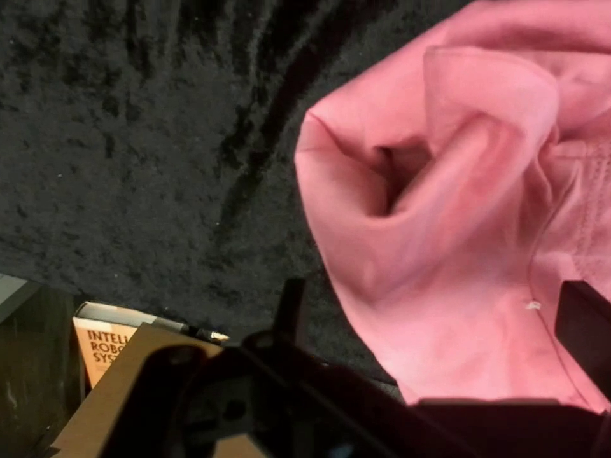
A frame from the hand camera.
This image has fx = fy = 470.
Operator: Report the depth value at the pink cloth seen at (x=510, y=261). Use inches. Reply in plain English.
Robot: The depth of the pink cloth seen at (x=510, y=261) is 6.4 inches.
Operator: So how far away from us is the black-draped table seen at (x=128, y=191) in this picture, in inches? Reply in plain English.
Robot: The distance between the lens and the black-draped table seen at (x=128, y=191) is 9.2 inches.
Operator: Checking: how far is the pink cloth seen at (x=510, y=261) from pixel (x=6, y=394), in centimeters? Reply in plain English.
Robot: The real-world distance between the pink cloth seen at (x=510, y=261) and pixel (x=6, y=394) is approximately 165.6 centimeters.
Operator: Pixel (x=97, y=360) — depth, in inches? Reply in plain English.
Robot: Looking through the camera, pixel (x=97, y=360) is about 34.5 inches away.
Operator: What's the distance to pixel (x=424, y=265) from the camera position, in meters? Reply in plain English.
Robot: The distance from the camera to pixel (x=424, y=265) is 0.158 meters.
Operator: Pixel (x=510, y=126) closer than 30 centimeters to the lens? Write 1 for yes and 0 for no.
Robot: 1
